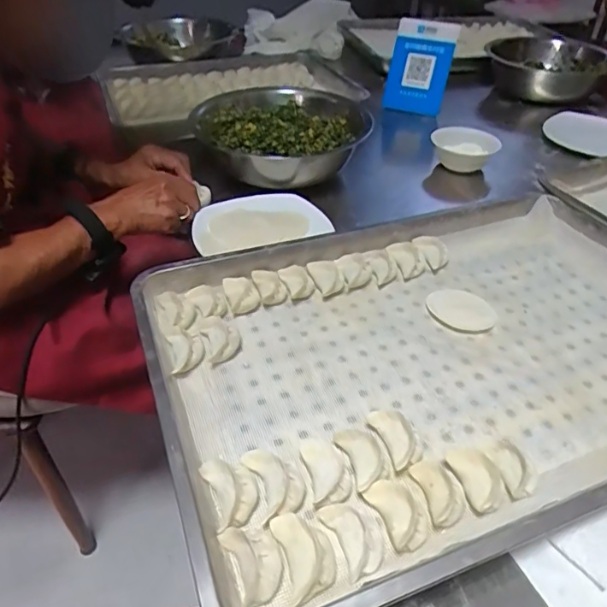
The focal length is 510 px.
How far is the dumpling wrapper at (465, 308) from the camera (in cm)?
59.4
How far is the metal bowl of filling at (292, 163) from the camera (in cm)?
83.4
